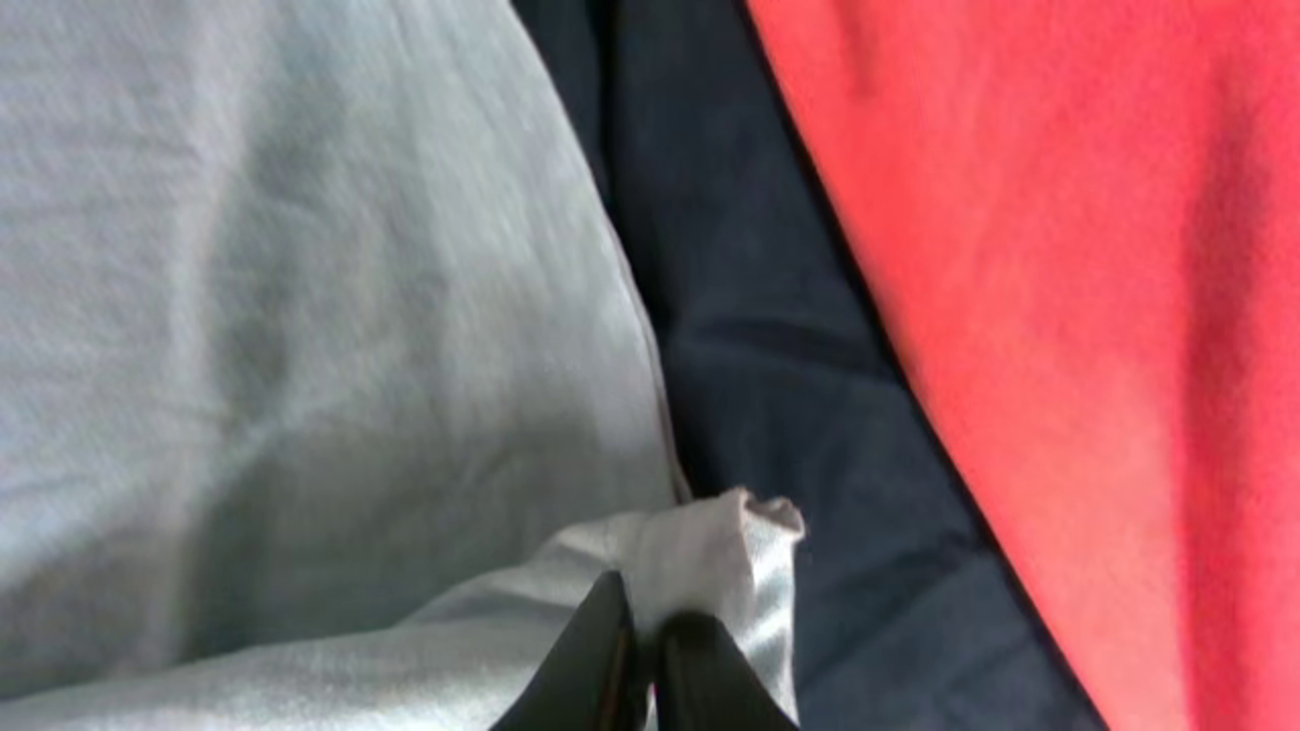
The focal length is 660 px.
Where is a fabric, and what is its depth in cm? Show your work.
Pixel: (923, 642)
Edge pixels: (674, 428), (878, 327)
Size in the image = √((878 - 674)² + (428 - 327)²) = 228 px
Actual size ≈ 4.4 cm
Depth = focal length · actual size / size in the image = 660 · 4.4 / 228 = 12.7 cm
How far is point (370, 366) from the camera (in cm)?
15.5
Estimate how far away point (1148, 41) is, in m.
0.11
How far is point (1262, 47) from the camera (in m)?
0.11
